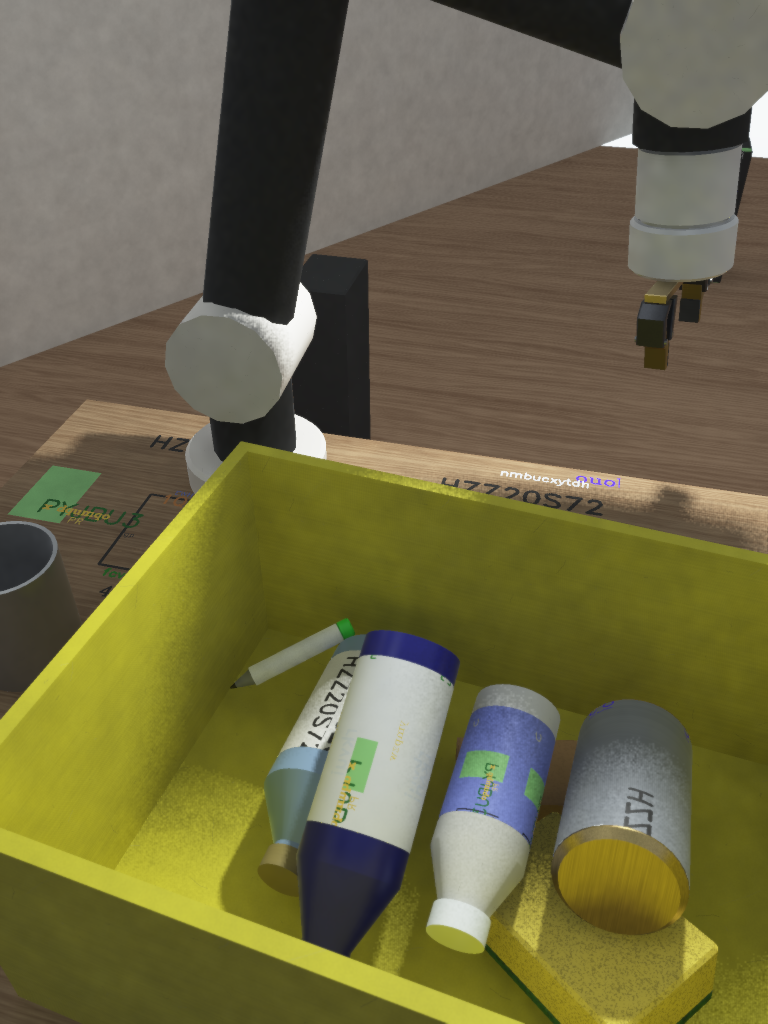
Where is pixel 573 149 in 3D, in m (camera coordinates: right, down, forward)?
(0.920, -1.760, 4.349)

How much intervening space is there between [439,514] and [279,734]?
0.19 m

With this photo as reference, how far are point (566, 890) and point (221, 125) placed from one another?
538 millimetres

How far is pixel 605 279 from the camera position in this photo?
10.716 feet

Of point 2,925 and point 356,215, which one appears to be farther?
point 356,215

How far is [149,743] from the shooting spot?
1.793 ft

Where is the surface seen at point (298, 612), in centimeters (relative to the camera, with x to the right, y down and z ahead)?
(-6.4, 7.5, 66.9)

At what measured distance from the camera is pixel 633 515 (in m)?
0.81

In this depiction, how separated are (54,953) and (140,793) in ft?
0.44

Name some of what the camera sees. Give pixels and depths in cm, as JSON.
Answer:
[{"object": "can", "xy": [627, 820], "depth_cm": 43.3}, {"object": "sponge", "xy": [595, 958], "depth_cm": 44.1}]

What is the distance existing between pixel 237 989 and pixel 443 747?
26.3cm

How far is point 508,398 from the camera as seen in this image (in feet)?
8.63

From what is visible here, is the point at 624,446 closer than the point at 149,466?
No

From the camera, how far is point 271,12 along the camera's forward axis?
56.6cm

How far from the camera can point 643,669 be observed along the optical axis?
0.58 metres

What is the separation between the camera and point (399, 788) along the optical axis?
46.2 cm

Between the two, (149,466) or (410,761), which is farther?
(149,466)

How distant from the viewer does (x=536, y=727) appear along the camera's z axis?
0.50m
